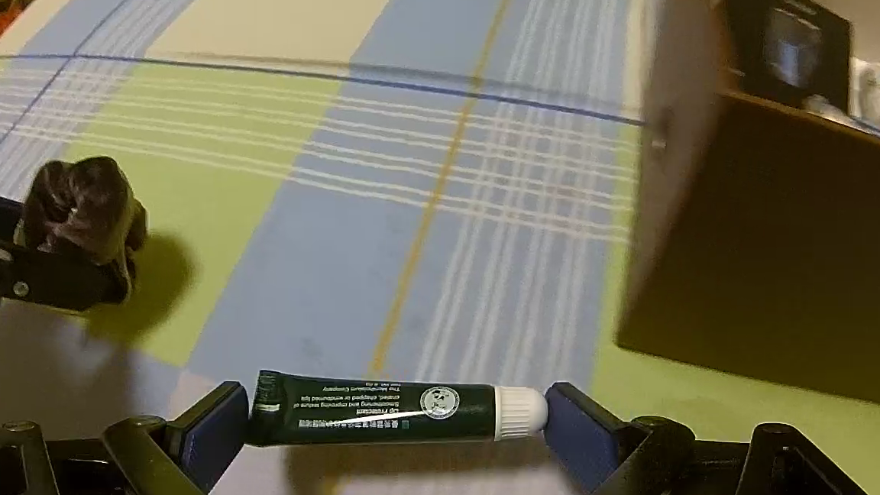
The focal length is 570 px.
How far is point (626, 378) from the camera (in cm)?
18.8
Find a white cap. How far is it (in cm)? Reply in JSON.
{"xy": [519, 406], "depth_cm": 13.3}
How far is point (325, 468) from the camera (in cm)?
18.1
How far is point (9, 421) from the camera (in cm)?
19.8
